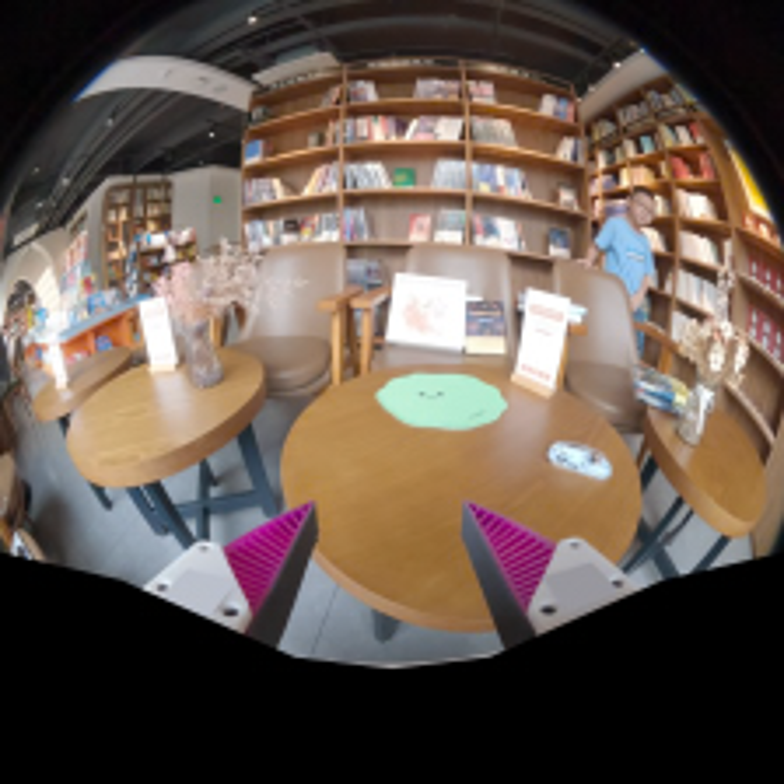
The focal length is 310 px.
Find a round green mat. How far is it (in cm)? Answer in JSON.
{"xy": [442, 400], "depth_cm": 59.2}
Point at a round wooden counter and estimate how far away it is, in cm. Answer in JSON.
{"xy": [421, 509], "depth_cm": 35.5}
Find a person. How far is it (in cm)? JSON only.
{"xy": [628, 253], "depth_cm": 119.5}
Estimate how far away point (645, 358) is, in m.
2.107
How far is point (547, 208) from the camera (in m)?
1.665
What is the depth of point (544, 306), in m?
0.572
